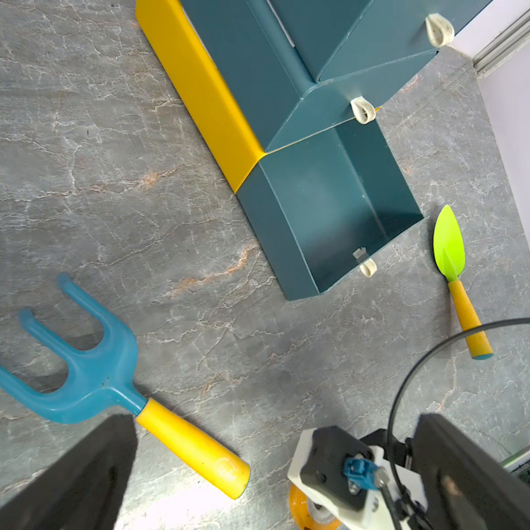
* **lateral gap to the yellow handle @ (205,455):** 1.9 in to the left
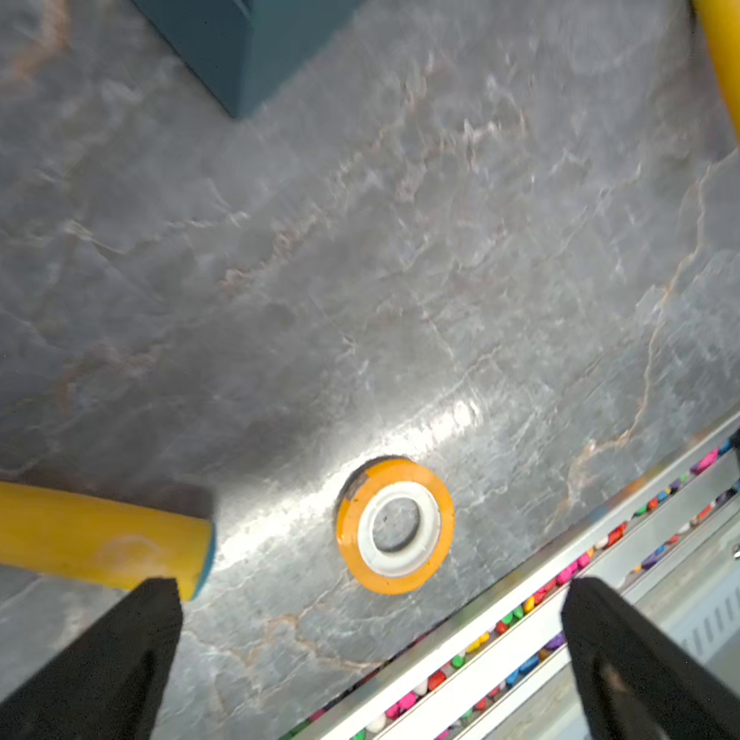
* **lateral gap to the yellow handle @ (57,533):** 3.7 in to the left
